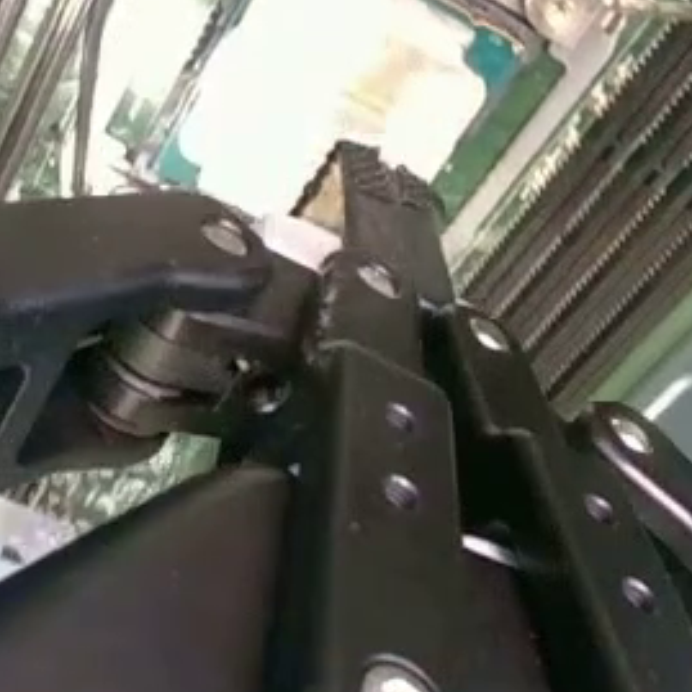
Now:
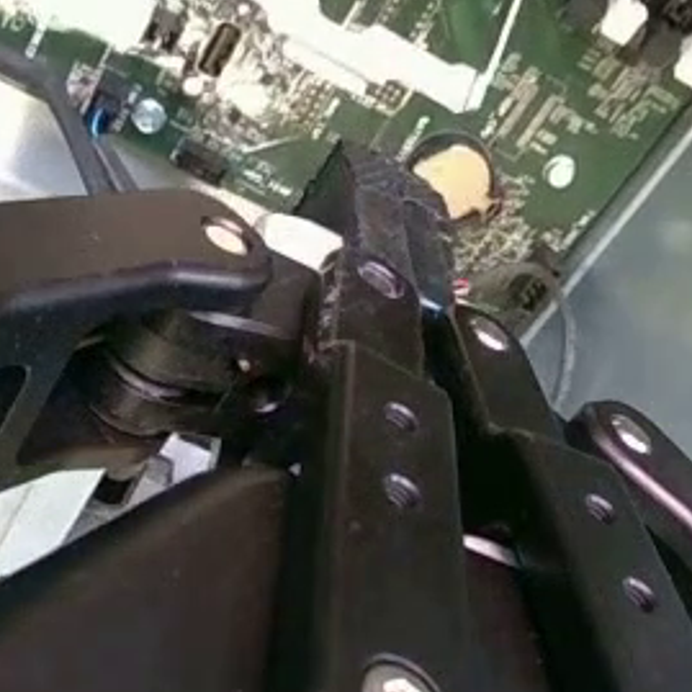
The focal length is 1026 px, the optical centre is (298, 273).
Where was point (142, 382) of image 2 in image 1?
moved
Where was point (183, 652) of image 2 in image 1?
on the gripper
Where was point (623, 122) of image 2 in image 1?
hidden
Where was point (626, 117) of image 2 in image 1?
hidden
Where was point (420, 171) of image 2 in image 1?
hidden
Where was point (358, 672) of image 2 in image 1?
on the gripper
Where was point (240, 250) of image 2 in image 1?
on the gripper
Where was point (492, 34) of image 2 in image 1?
hidden
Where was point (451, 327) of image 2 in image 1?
on the gripper
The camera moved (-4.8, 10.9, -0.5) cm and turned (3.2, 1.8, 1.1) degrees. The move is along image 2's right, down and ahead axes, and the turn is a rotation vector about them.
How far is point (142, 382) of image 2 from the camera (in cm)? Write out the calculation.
In image 1: it moved, so can't triangulate
Estimated depth ≈ 10.9 cm
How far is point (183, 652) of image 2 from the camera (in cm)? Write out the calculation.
In image 1: it moves with the camera, so can't triangulate
Estimated depth ≈ 6.7 cm
